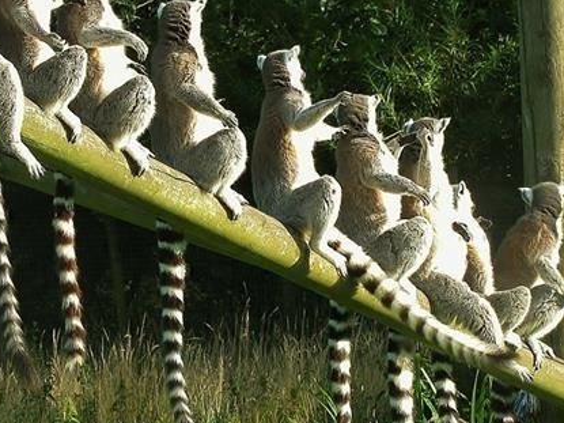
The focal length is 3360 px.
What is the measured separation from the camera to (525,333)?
35.0 feet

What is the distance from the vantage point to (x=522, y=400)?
10551mm

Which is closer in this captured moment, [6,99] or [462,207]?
[6,99]

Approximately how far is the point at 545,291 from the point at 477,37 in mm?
18607

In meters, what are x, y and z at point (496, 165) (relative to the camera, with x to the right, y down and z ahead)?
(1.85, -0.40, 28.95)

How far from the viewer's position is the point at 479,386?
24617mm

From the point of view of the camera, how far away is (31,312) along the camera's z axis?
106 feet

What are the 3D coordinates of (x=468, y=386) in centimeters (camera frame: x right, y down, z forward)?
(140, 132, 2524)

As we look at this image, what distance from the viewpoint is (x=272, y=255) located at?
9.30 metres

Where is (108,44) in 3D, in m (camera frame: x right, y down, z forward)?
(-0.53, -0.51, 10.32)

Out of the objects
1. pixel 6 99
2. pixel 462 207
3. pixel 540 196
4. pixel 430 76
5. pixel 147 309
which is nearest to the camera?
pixel 6 99

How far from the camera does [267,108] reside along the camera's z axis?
11.2 meters

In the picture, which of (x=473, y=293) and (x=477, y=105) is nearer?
(x=473, y=293)

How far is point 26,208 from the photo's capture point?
106 feet

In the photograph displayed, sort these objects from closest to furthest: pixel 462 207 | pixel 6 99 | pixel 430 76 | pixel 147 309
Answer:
pixel 6 99 → pixel 462 207 → pixel 430 76 → pixel 147 309

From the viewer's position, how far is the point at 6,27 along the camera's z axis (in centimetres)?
1024

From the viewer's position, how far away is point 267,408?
2406 centimetres

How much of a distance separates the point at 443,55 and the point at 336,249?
17.1m

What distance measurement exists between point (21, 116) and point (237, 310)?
22.7 m

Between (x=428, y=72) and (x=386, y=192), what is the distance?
1540 centimetres

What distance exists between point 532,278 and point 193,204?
7.20 ft

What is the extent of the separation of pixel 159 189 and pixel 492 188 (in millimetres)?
20151
